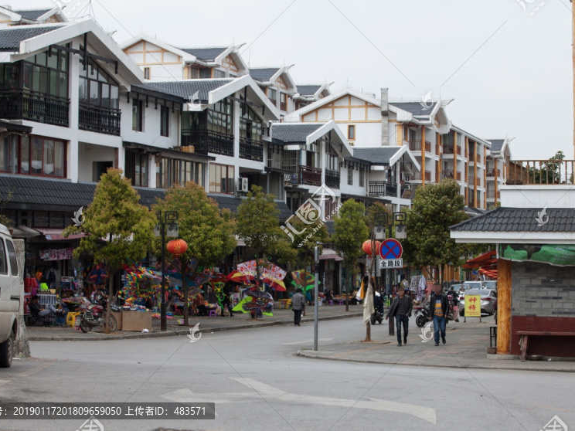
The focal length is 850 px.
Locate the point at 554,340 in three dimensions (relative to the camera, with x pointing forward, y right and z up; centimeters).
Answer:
(1951, 616, -288)

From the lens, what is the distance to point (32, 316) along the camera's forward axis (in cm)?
2952

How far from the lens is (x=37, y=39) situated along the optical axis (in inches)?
1268

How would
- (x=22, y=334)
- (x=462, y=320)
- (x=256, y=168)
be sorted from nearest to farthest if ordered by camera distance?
(x=22, y=334), (x=462, y=320), (x=256, y=168)

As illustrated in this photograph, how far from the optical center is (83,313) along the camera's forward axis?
2784cm

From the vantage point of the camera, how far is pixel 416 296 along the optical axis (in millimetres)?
51456

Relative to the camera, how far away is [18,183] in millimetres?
31776

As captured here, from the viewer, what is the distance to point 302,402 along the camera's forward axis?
36.8 ft

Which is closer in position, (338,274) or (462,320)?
(462,320)

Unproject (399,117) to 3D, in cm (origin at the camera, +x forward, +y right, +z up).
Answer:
(7949, 1044, 914)

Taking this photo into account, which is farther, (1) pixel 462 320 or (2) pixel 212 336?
(1) pixel 462 320

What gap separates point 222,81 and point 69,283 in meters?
18.0

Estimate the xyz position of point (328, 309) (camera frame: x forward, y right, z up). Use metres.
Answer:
(48.83, 2.33, -5.38)

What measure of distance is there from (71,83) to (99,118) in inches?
88.7

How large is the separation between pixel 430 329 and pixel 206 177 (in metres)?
18.8

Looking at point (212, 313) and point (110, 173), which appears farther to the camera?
point (212, 313)

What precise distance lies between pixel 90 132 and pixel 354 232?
66.7 ft

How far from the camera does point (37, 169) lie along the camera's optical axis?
3341cm

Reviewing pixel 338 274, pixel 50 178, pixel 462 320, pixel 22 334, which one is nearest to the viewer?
pixel 22 334

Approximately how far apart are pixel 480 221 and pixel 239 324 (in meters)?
15.6

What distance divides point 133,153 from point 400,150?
36804mm

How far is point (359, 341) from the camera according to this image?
2587cm

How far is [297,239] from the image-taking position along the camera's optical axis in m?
44.0
